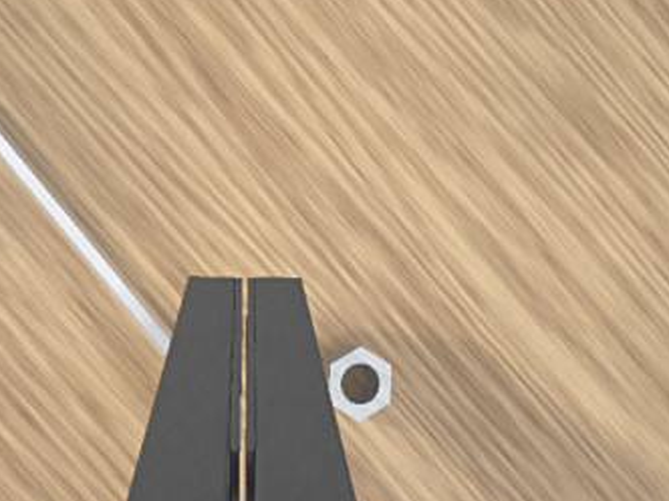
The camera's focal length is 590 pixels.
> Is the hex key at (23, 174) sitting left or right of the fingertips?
left
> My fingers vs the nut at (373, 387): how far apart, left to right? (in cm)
right: 2.6 centimeters
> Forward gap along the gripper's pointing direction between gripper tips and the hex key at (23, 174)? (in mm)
19 millimeters
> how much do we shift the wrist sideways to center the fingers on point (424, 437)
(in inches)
right: 1.5 inches
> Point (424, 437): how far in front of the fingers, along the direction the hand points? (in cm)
0.7 centimeters
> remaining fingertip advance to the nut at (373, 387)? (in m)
0.007 meters
